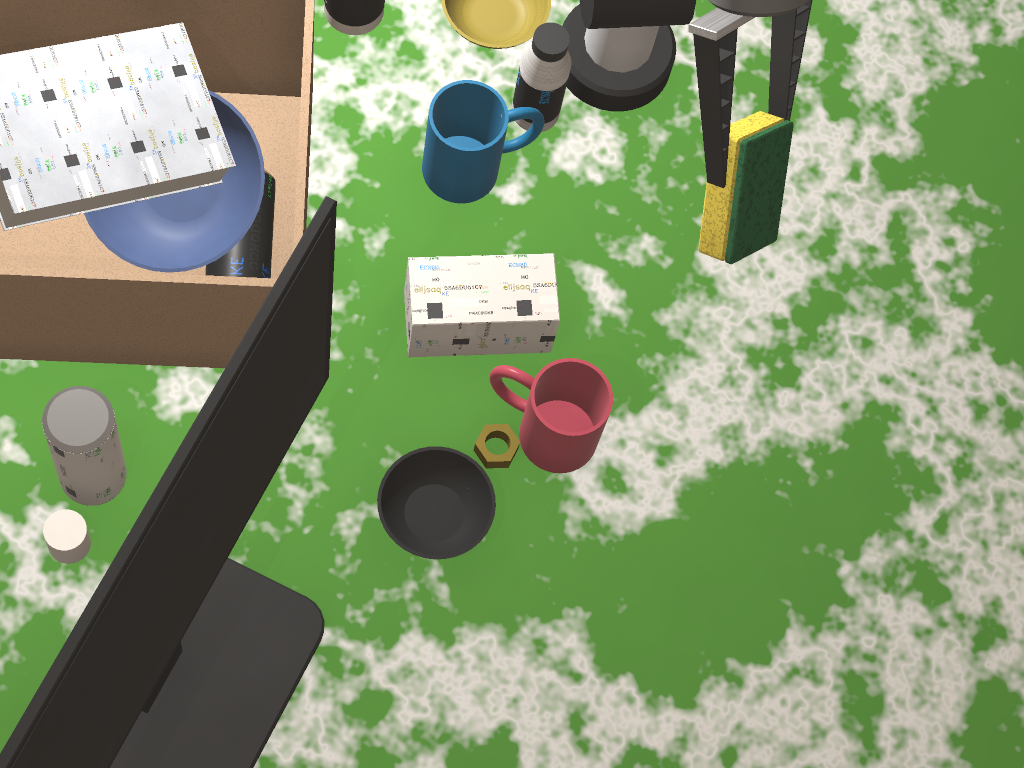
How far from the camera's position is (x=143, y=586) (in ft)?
4.417

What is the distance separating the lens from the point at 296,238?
63.62 inches

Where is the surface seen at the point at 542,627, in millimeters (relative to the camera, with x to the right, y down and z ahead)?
(24, 193, 1700)

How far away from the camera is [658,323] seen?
1.806m

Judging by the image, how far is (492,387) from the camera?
1732 millimetres

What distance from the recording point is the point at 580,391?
5.704 ft

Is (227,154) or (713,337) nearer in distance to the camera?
(227,154)

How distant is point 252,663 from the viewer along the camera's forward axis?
1657 millimetres

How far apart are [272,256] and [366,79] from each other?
7.44 inches

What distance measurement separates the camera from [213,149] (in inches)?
65.53

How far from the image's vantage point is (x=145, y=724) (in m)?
1.632

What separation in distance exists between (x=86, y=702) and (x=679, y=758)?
52.4cm

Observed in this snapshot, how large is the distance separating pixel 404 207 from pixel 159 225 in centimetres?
21.0

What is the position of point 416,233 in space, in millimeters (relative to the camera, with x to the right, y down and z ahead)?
(-81, -127, 1815)

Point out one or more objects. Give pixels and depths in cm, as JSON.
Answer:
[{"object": "nut", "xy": [496, 433], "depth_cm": 174.5}, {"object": "mug", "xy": [470, 127], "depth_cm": 183.2}]

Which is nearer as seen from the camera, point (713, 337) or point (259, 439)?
point (259, 439)

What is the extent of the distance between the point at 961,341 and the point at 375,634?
1.843 ft

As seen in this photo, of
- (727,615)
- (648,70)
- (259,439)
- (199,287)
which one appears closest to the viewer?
(259,439)
